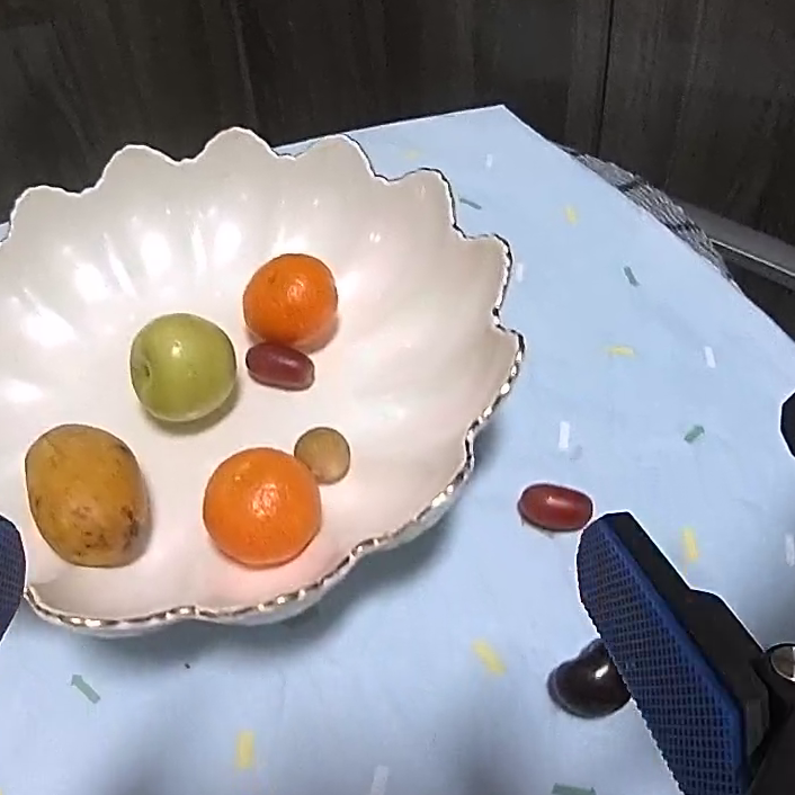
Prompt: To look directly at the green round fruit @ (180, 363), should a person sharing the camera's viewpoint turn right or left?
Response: left

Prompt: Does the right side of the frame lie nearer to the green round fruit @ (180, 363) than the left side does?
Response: no

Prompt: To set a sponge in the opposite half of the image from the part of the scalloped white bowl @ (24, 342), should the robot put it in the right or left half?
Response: right

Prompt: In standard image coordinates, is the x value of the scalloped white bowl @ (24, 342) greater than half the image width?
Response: no

